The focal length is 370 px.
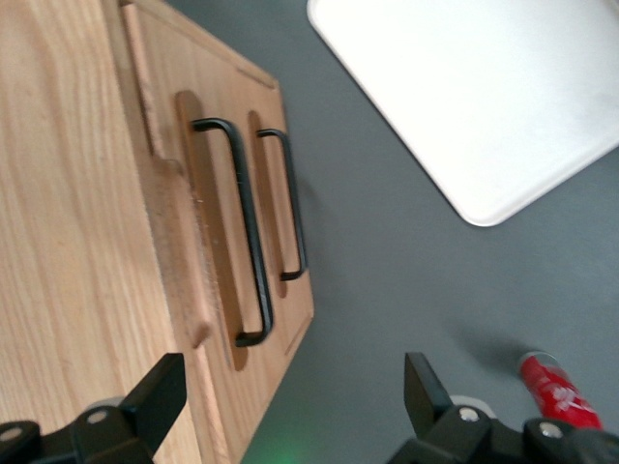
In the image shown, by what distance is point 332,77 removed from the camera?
50.2cm

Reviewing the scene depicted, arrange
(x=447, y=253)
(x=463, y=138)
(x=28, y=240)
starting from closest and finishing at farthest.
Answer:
1. (x=28, y=240)
2. (x=463, y=138)
3. (x=447, y=253)

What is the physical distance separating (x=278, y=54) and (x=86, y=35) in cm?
35.6

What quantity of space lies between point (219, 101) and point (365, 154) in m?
0.258

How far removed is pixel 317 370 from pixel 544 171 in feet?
1.422

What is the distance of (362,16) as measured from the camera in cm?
47.8

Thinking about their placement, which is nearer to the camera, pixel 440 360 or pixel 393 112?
pixel 393 112

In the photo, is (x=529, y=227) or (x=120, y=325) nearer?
(x=120, y=325)

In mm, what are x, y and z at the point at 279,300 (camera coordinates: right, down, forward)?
(-38, 73, 405)

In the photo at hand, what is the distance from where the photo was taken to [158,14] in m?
0.225

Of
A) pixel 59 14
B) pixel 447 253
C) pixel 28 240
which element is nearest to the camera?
pixel 59 14

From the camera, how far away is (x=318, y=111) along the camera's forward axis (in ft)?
1.690

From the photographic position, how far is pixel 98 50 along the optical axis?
19.2 cm

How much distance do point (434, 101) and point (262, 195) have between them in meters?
0.265

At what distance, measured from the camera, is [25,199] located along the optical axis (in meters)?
0.228

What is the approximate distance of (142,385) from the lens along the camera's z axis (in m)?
0.116

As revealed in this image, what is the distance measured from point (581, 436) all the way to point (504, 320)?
483 millimetres

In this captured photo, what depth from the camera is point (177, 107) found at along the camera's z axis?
23.5 cm

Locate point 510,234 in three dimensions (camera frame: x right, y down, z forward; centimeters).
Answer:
(26.2, 0.2, 49.4)

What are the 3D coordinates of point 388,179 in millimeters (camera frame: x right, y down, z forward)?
(102, -73, 513)

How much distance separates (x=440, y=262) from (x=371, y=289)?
0.105 meters

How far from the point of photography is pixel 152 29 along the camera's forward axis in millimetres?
218

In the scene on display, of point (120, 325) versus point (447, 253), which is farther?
point (447, 253)
